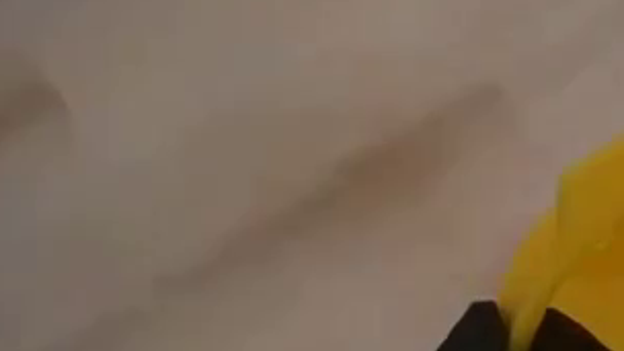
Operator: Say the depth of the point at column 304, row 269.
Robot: 25 cm
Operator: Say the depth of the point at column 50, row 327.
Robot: 25 cm
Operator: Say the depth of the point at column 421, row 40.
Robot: 25 cm
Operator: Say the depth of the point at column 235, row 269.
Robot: 25 cm
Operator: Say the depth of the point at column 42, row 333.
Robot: 25 cm
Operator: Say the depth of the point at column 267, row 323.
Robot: 26 cm
